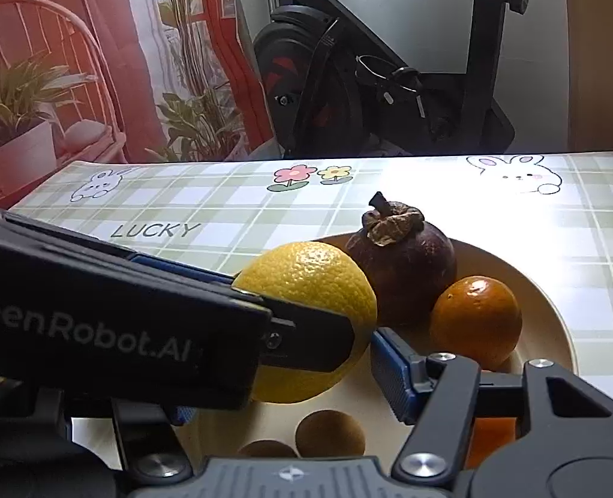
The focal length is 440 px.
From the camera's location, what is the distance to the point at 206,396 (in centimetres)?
7.5

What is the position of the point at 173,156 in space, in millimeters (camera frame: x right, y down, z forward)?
(-291, -201, 936)

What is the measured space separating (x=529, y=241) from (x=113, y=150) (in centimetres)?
74.0

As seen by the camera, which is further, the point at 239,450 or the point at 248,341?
the point at 239,450

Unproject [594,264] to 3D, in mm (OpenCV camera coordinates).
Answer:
(177, 12, 235)

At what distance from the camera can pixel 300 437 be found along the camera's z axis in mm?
169

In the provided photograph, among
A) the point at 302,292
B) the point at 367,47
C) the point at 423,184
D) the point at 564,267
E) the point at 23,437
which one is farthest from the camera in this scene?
the point at 367,47

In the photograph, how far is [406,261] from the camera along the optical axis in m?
0.20

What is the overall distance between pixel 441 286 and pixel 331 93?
1.04 metres

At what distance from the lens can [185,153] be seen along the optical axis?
97.4cm

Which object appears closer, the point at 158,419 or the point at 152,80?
the point at 158,419

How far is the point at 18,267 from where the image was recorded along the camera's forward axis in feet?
0.17

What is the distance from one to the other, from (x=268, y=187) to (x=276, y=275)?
27.3cm

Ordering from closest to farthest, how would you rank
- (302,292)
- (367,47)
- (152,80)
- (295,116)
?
(302,292), (152,80), (367,47), (295,116)

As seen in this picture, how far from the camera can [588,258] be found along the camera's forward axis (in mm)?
240

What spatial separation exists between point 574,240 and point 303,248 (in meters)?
0.21

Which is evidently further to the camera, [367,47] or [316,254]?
[367,47]

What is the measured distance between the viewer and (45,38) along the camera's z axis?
0.62 m

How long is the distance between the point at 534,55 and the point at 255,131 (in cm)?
79.6

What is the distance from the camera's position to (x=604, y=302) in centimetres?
21.0

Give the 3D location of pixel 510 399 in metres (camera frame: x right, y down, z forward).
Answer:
(0.046, 0.035, 0.091)

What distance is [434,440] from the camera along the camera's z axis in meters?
0.07

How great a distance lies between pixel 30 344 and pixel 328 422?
5.31 inches
